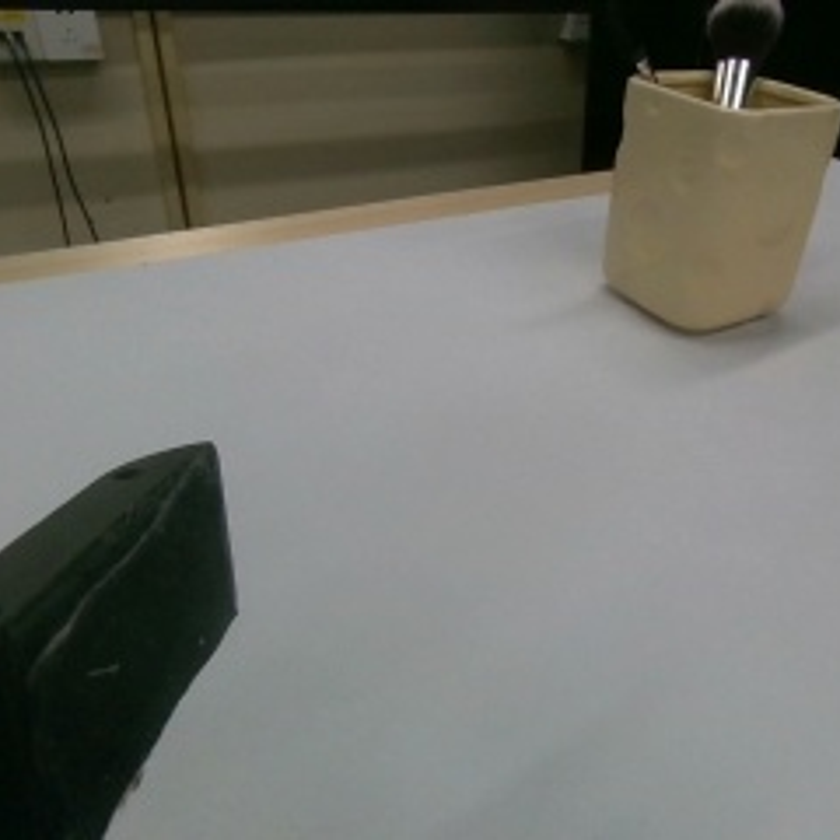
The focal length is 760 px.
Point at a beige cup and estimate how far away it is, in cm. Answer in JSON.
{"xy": [719, 169], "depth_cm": 33.1}
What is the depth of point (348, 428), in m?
0.297
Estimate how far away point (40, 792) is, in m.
0.057
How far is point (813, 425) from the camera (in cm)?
32.2
